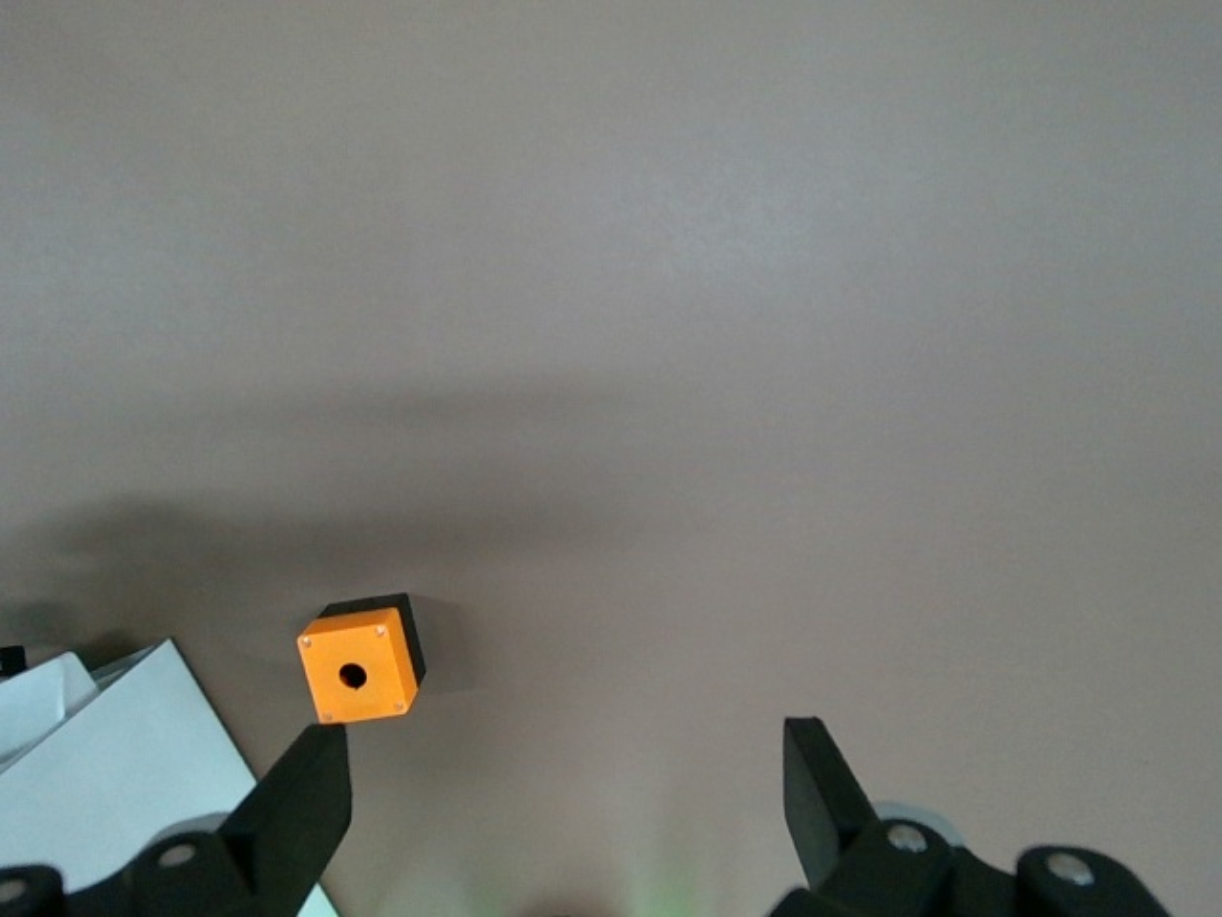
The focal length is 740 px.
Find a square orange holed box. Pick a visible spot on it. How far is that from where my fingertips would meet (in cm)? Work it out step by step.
Where the fingertips would meet: at (566, 730), depth: about 16.4 cm
Square orange holed box: at (363, 658), depth: about 56.9 cm
Ahead = object depth - fingertip depth = 56.9 - 16.4 = 40.5 cm
Right of the fingertips: about -18.4 cm
Down from the fingertips: about 9.2 cm
Total distance = sqrt(ahead^2 + right^2 + down^2) = sqrt(40.5^2 + (-18.4)^2 + 9.2^2) = 45.4 cm
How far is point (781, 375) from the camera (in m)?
0.583
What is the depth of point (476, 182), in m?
0.548
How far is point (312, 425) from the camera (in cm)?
59.1
